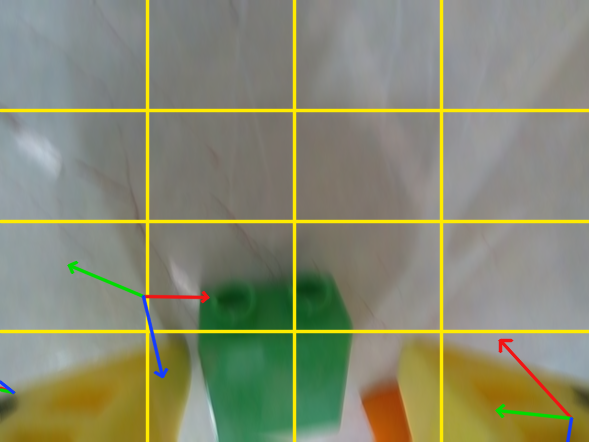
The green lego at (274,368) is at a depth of 76 mm.
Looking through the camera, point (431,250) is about 87 mm away.
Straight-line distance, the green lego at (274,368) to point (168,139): 50 mm.
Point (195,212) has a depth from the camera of 71 mm.
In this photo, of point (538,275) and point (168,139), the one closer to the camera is point (168,139).
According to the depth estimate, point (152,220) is 71 mm from the camera.
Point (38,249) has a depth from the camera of 70 mm.
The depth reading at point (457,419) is 62 mm.
